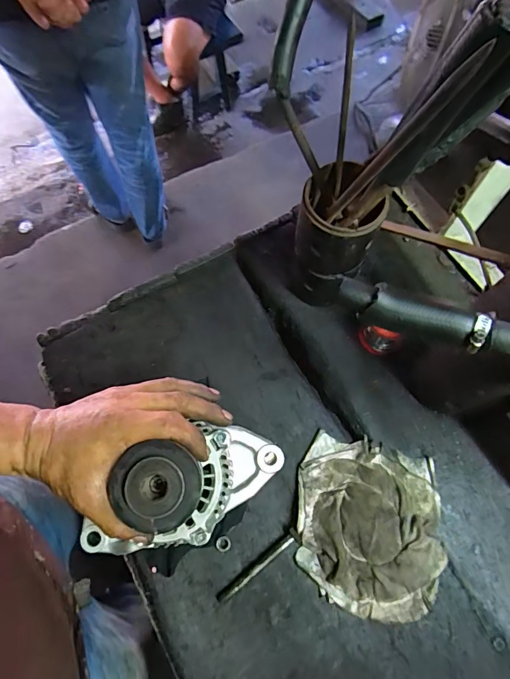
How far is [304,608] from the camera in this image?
420 millimetres

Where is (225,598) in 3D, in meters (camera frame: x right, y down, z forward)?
(-0.030, 0.265, 0.422)

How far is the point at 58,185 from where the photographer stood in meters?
1.699

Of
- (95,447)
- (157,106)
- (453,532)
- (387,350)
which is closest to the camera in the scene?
(95,447)

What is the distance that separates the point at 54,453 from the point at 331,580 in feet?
0.969

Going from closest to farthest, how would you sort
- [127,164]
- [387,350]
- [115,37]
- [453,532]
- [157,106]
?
[453,532] → [387,350] → [115,37] → [127,164] → [157,106]

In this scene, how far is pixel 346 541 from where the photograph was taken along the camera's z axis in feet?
1.410

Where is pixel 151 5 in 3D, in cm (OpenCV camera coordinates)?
(-37.4, -120.8, 149.4)

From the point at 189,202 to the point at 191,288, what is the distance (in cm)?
107.9

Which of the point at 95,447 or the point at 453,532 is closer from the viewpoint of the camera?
the point at 95,447

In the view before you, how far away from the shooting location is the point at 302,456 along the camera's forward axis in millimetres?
471

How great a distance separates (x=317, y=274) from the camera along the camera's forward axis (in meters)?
0.462

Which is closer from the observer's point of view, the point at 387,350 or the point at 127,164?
the point at 387,350

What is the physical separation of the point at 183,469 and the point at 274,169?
140.8 cm

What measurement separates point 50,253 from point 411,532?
1.392m

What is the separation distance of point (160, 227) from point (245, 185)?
381 millimetres

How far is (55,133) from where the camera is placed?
3.438ft

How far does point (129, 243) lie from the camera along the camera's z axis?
4.652ft

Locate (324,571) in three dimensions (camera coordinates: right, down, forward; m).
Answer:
(0.072, 0.239, 0.427)

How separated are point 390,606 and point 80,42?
106.4 centimetres

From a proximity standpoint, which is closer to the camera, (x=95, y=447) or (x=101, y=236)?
(x=95, y=447)

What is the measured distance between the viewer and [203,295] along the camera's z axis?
0.540 meters

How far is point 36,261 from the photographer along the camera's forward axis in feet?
4.584
